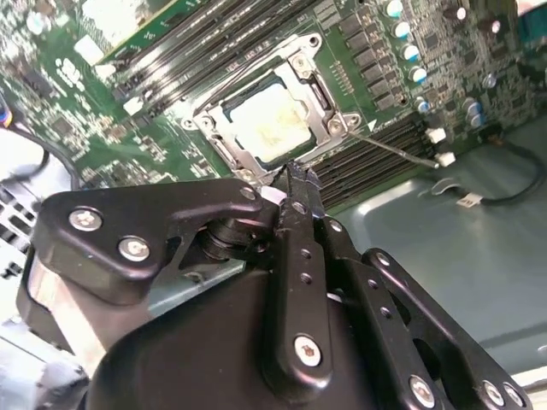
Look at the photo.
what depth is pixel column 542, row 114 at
Depth: 21.9 cm.
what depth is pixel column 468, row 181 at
Depth: 21.9 cm.
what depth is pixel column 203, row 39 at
Depth: 19.4 cm.
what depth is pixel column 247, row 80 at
Depth: 20.6 cm.
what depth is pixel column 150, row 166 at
Depth: 24.4 cm.
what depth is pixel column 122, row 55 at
Depth: 18.0 cm.
